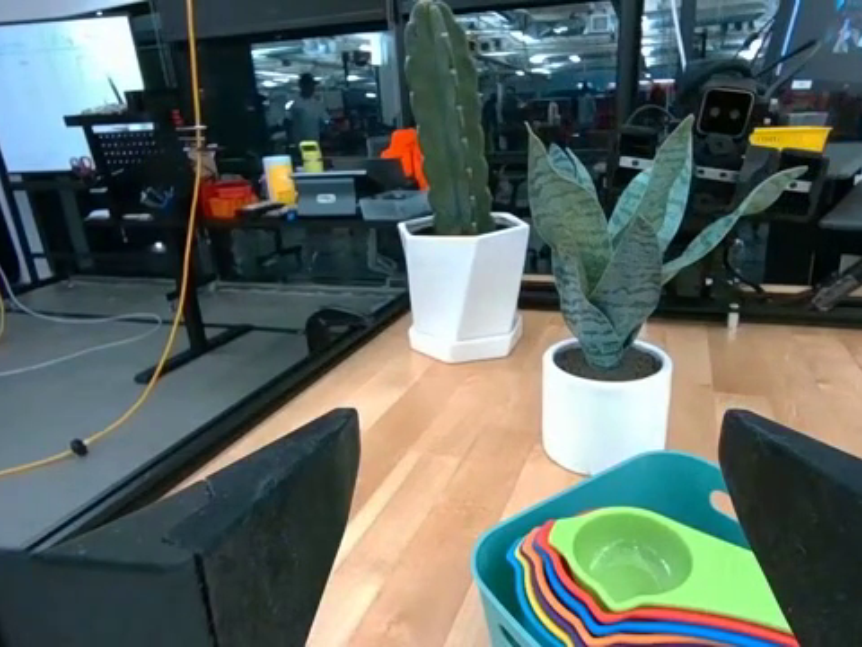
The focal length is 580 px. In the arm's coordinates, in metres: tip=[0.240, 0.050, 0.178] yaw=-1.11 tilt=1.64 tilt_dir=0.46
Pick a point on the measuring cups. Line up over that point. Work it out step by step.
Measuring cups: pixel (640, 561)
Going straight down, the gripper lands: below the picture
Gap right in the picture ≈ 0.059 m
Gap up in the picture ≈ 0.126 m
Picture right, in the arm's axes = (cos(yaw), sin(yaw)) = (cos(-1.11), sin(-1.11)) = (0.445, -0.896)
Picture up, in the arm's axes = (-sin(yaw), cos(yaw)) = (0.896, 0.445)
Move = gap right * picture right + gap up * picture up = 0.059 * (0.445, -0.896) + 0.126 * (0.896, 0.445) = (0.139, 0.003) m
New position = tip + move = (0.240, 0.050) + (0.139, 0.003) = (0.379, 0.053) m
Length of the move = sqrt(0.139^2 + 0.003^2) = 0.139 m
Lined up before the move (within 0.02 m)? 0.139 >= 0.02, so no
